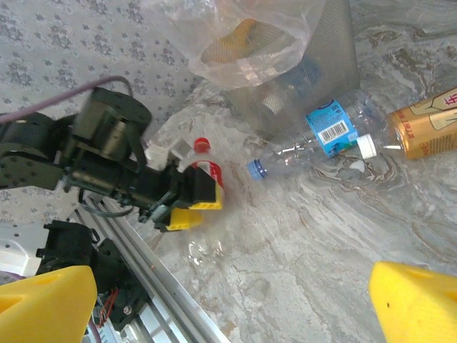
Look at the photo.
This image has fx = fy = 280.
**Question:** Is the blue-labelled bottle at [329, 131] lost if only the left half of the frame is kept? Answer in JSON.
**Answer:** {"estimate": "yes"}

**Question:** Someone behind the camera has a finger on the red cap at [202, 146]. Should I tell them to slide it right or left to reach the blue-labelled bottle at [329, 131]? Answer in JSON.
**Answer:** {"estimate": "right"}

